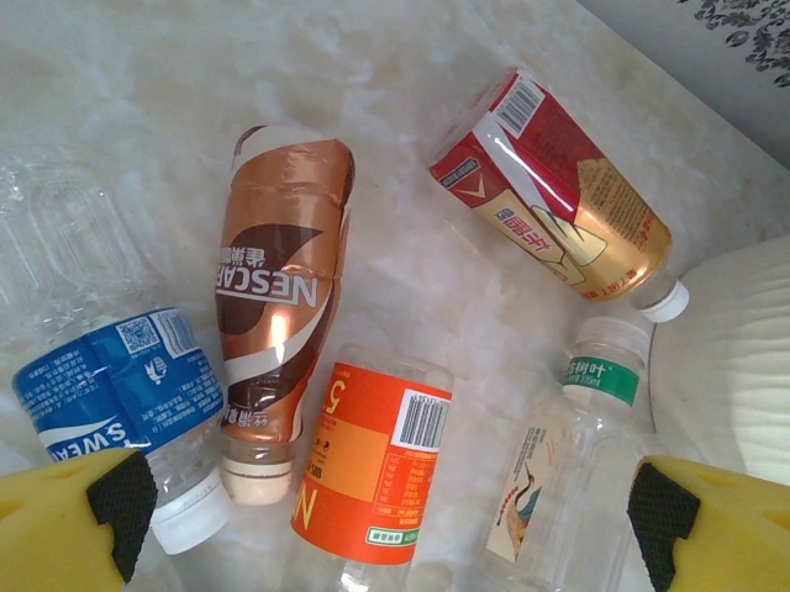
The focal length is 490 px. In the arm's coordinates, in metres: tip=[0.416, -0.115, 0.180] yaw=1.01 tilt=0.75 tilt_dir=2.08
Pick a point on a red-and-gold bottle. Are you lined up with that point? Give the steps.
Red-and-gold bottle: pixel (554, 185)
Going straight down, the gripper lands at: (267, 429)
Error right in the image ~ 0.136 m
Error up in the image ~ 0.123 m
Image right, in the arm's axes = (cos(yaw), sin(yaw)) = (cos(1.01), sin(1.01)) = (0.532, 0.847)
Image up, in the arm's axes = (-sin(yaw), cos(yaw)) = (-0.847, 0.532)
Move = error right * image right + error up * image up = 0.136 * (0.532, 0.847) + 0.123 * (-0.847, 0.532) = (-0.032, 0.181) m
Goal = tip + move = (0.416, -0.115) + (-0.032, 0.181) = (0.384, 0.066) m
Length of the move = sqrt((-0.032)**2 + 0.181**2) = 0.184 m
Lined up (within 0.02 m)? 0.184 >= 0.02, so no
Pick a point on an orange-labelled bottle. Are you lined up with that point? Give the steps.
Orange-labelled bottle: pixel (370, 469)
Going straight down, the gripper lands at: (267, 429)
Error right in the image ~ 0.038 m
Error up in the image ~ -0.015 m
Image right, in the arm's axes = (cos(yaw), sin(yaw)) = (cos(1.01), sin(1.01)) = (0.532, 0.847)
Image up, in the arm's axes = (-sin(yaw), cos(yaw)) = (-0.847, 0.532)
Move = error right * image right + error up * image up = 0.038 * (0.532, 0.847) + (-0.015) * (-0.847, 0.532) = (0.033, 0.024) m
Goal = tip + move = (0.416, -0.115) + (0.033, 0.024) = (0.449, -0.091) m
Length of the move = sqrt(0.033**2 + 0.024**2) = 0.041 m
Lined up (within 0.02 m)? 0.041 >= 0.02, so no
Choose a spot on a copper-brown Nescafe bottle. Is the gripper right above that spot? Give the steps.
Copper-brown Nescafe bottle: pixel (278, 308)
Going straight down, the gripper lands at: (267, 429)
Error right in the image ~ -0.002 m
Error up in the image ~ 0.050 m
Image right, in the arm's axes = (cos(yaw), sin(yaw)) = (cos(1.01), sin(1.01)) = (0.532, 0.847)
Image up, in the arm's axes = (-sin(yaw), cos(yaw)) = (-0.847, 0.532)
Move = error right * image right + error up * image up = -0.002 * (0.532, 0.847) + 0.050 * (-0.847, 0.532) = (-0.043, 0.025) m
Goal = tip + move = (0.416, -0.115) + (-0.043, 0.025) = (0.373, -0.090) m
Length of the move = sqrt((-0.043)**2 + 0.025**2) = 0.050 m
Lined up (within 0.02 m)? 0.050 >= 0.02, so no
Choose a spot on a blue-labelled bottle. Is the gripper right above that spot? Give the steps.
Blue-labelled bottle: pixel (117, 384)
Going straight down, the gripper lands at: (267, 429)
Error right in the image ~ -0.057 m
Error up in the image ~ 0.018 m
Image right, in the arm's axes = (cos(yaw), sin(yaw)) = (cos(1.01), sin(1.01)) = (0.532, 0.847)
Image up, in the arm's axes = (-sin(yaw), cos(yaw)) = (-0.847, 0.532)
Move = error right * image right + error up * image up = -0.057 * (0.532, 0.847) + 0.018 * (-0.847, 0.532) = (-0.046, -0.039) m
Goal = tip + move = (0.416, -0.115) + (-0.046, -0.039) = (0.370, -0.154) m
Length of the move = sqrt((-0.046)**2 + (-0.039)**2) = 0.060 m
Lined up (within 0.02 m)? 0.060 >= 0.02, so no
